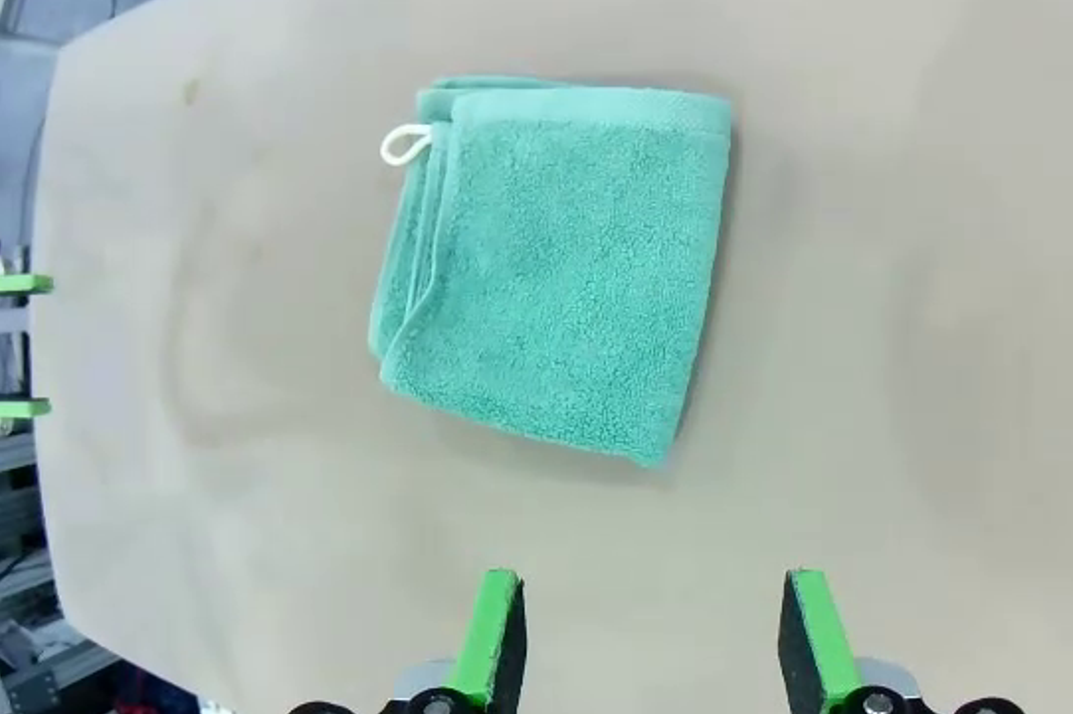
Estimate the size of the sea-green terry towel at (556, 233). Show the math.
Physical size ≈ 17.9 cm
Opposite edges: (512, 429), (589, 88)
Apparent size = sqrt((589 - 512)^2 + (429 - 88)^2) = 350 px
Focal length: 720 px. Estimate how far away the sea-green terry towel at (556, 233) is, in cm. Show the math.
Distance = focal length * physical size / apparent size = 720 * 17.9 / 350 = 36.8 cm
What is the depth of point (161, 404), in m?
0.478
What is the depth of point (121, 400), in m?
0.494
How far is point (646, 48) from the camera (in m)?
0.347
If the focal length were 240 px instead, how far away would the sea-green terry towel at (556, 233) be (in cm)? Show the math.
Distance = focal length * physical size / apparent size = 240 * 17.9 / 350 = 12.3 cm
